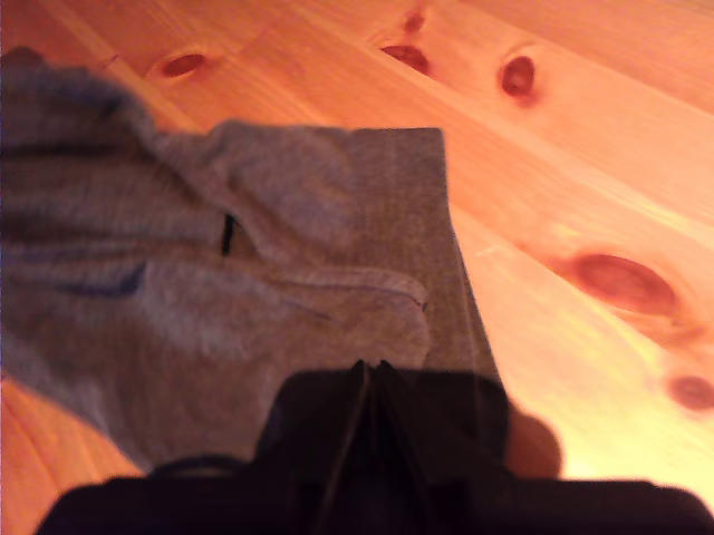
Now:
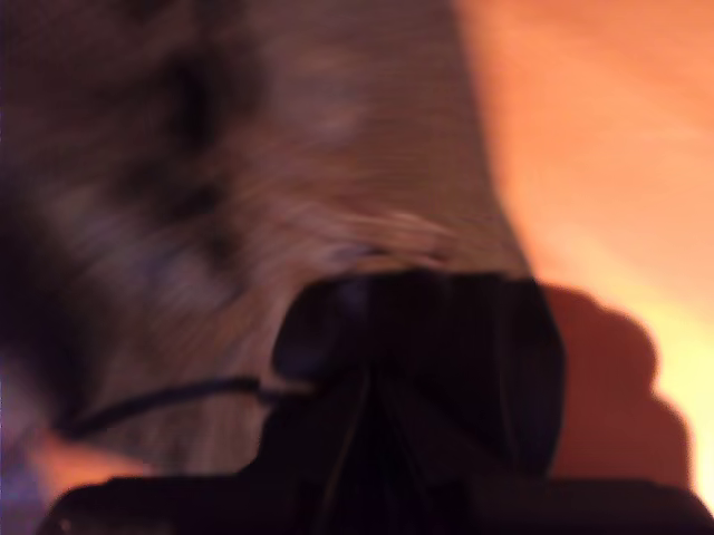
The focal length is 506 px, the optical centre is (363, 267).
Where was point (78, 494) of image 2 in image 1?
on the gripper
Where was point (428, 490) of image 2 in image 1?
on the gripper
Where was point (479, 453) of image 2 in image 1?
on the gripper
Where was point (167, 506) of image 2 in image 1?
on the gripper
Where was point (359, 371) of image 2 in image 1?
on the gripper
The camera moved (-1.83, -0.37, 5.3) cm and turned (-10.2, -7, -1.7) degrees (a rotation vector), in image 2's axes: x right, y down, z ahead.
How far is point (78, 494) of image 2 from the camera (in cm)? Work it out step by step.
Match in image 1: it moves with the camera, so can't triangulate
Depth ≈ 5.6 cm
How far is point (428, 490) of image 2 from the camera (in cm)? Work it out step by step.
Match in image 1: it moves with the camera, so can't triangulate
Depth ≈ 7.3 cm
